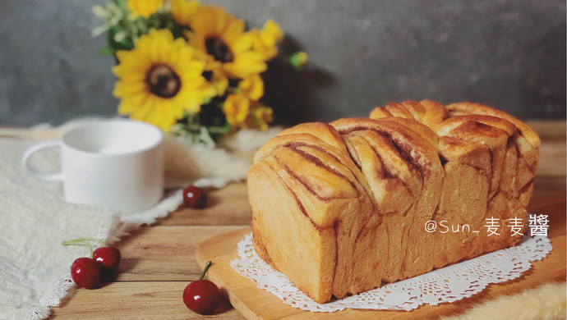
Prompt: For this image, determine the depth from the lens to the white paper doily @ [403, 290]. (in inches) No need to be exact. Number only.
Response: 25

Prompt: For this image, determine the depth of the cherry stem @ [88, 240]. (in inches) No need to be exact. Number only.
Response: 27

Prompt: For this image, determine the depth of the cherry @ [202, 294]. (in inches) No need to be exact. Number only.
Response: 24

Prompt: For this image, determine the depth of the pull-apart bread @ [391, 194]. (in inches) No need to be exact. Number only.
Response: 24

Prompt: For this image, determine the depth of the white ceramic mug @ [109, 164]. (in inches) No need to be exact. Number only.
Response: 29

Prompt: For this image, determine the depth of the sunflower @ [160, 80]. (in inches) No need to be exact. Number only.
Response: 33

